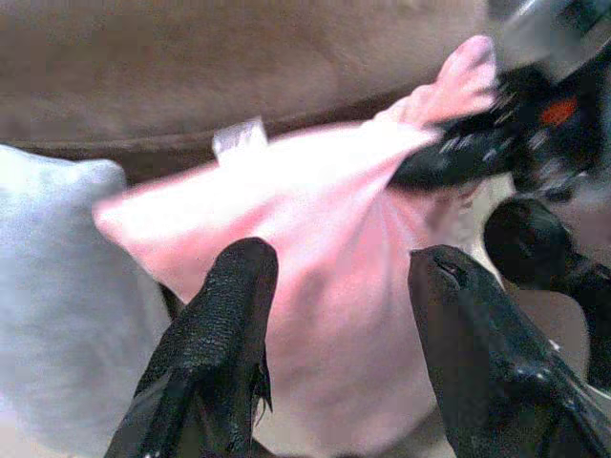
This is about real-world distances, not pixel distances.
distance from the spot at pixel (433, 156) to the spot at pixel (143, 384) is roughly 18.6 cm
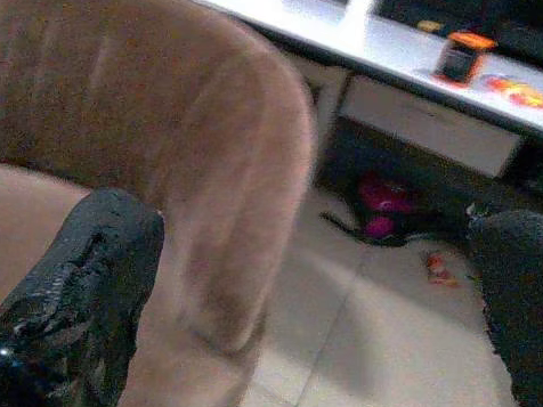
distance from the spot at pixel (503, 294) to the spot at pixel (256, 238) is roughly 48.4 cm
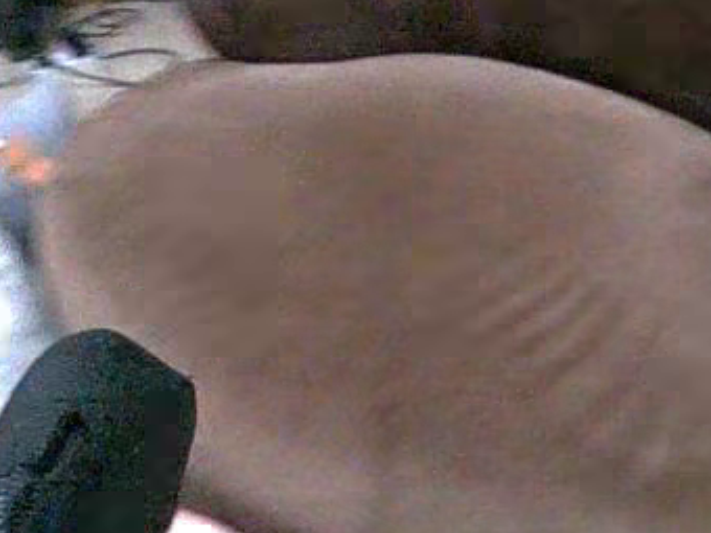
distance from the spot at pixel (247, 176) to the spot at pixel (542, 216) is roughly 21.0 cm
